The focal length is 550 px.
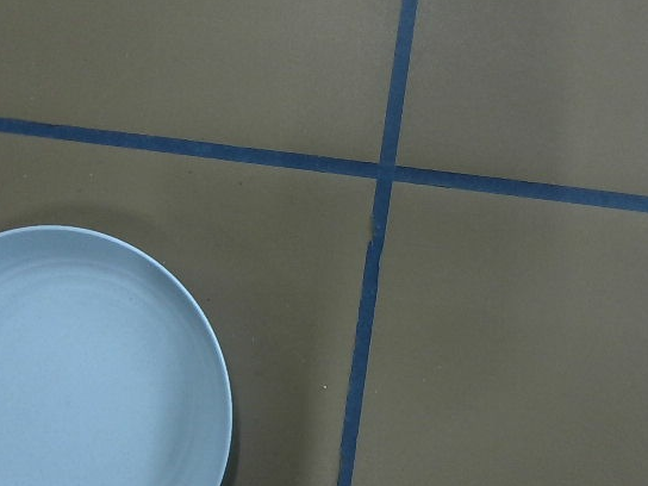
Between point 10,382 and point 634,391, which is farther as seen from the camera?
point 10,382

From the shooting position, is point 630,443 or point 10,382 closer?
point 630,443

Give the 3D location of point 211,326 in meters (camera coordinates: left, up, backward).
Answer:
(0.073, -0.055, -0.362)

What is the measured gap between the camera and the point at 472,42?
0.351m

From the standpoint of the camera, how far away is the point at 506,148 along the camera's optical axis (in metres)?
0.348

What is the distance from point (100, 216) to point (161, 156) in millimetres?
57

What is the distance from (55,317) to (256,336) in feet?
0.434

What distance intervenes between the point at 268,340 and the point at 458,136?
0.179 m

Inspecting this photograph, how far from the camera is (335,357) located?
0.355 m

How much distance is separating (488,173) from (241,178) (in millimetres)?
160

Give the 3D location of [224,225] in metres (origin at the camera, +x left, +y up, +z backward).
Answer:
(0.065, 0.011, -0.363)

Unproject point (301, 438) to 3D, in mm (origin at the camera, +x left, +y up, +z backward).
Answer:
(14, -126, -356)

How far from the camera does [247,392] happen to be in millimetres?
359

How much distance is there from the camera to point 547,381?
0.343 meters

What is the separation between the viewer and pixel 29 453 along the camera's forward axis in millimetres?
365

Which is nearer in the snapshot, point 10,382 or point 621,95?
point 621,95

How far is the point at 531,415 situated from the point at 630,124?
0.635 feet

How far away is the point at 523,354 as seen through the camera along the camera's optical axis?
34.5 cm

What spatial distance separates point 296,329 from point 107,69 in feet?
0.702

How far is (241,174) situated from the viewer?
1.190 feet

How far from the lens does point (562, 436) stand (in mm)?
341
